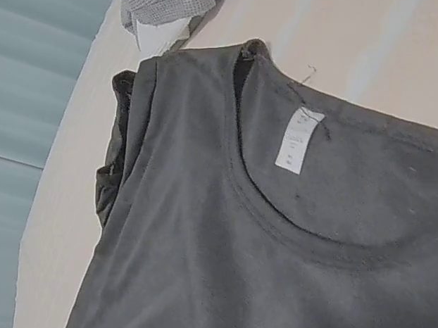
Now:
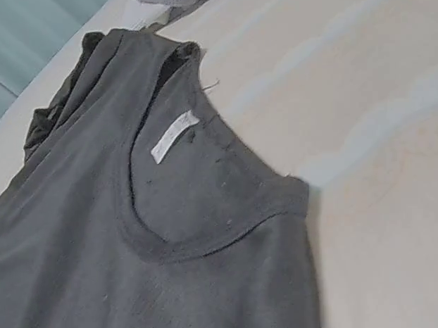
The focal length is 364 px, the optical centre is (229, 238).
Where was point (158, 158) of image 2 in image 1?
[294, 167]
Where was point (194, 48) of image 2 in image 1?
[259, 45]
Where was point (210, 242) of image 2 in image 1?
out of view
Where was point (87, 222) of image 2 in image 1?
[238, 260]
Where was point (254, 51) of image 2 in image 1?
[338, 25]
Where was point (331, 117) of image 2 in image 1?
out of view
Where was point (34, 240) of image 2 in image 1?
[168, 298]
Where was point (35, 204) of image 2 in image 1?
[145, 262]
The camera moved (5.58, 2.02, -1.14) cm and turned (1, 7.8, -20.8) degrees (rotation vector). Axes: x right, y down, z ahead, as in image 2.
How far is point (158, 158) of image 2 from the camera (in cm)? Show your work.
In image 1: (294, 167)
Lens distortion: small
With the camera's turn undone = (294, 167) rotated by (-1, -7.8, 20.8) degrees = (264, 193)
Disparity in x = 264 - 158 = 106 px
Pixels from centre = 264 - 229 = 35 px
Depth = (focal length * move right - pixels from centre * move ahead) / disparity = (364 * 5.58 - 35 * (-1.14)) / 106 = (2031.12 - (-39.9)) / 106 = 2071.02 / 106 = 19.5 cm
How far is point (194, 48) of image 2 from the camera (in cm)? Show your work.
In image 1: (259, 45)
Lens distortion: too large to triangulate
Depth ~ 23.7 cm
